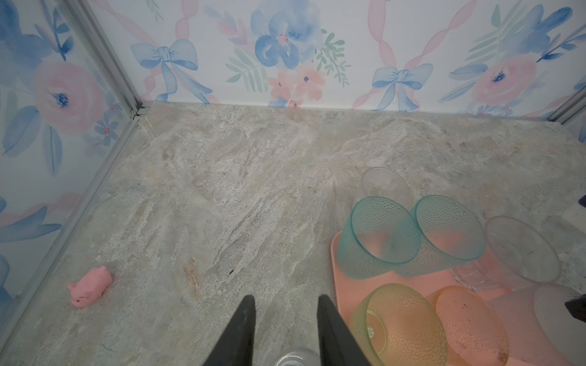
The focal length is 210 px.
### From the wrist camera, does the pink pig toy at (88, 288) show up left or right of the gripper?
left

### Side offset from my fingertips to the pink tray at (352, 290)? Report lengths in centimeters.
9.8 centimeters right

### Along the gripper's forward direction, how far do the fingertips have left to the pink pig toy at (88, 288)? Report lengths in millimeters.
128 millimeters

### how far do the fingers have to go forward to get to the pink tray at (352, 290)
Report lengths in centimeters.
14.6 centimeters

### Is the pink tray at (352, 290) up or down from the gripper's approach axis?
down

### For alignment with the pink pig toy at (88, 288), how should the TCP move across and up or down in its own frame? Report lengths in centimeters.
26.2 centimeters left / 14.6 centimeters down

